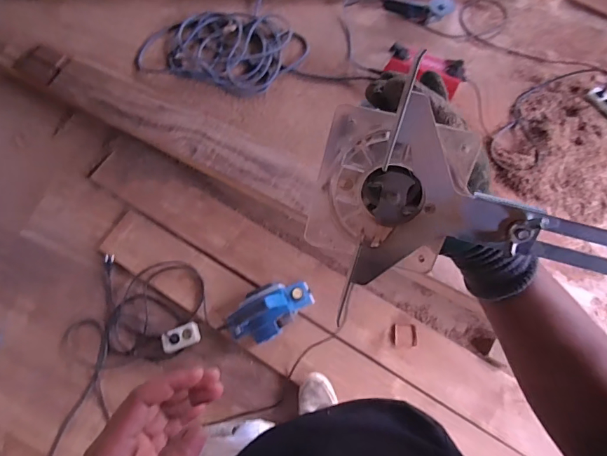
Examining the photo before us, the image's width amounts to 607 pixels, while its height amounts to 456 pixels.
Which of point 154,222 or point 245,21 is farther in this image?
point 245,21

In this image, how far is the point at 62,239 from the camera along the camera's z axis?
1.333 metres

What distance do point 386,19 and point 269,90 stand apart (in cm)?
53.3

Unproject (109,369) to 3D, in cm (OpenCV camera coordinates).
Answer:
(-58.1, 42.0, 122.2)

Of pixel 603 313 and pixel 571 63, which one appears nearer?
pixel 603 313

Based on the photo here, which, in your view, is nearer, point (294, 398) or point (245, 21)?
point (294, 398)

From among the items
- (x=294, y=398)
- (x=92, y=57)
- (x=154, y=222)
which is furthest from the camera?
(x=92, y=57)

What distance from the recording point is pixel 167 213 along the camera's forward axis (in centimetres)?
137.3

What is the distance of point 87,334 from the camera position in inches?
50.20

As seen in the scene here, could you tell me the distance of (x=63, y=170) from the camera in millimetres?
1389

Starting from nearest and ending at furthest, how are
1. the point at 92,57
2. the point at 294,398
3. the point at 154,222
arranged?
1. the point at 294,398
2. the point at 154,222
3. the point at 92,57

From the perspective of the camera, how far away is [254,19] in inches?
63.61

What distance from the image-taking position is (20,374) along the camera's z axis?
1205mm

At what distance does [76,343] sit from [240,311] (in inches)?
21.04

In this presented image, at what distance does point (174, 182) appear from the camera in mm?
1414

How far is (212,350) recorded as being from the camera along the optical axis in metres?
1.258

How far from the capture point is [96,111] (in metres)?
1.449

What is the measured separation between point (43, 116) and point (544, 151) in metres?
1.799

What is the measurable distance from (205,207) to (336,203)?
1180 millimetres

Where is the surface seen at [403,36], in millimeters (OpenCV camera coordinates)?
(378, -730, 1559)

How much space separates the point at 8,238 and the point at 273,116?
0.990 metres

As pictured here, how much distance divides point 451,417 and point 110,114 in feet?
4.829

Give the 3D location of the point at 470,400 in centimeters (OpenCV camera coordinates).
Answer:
(46.8, 48.3, 120.8)
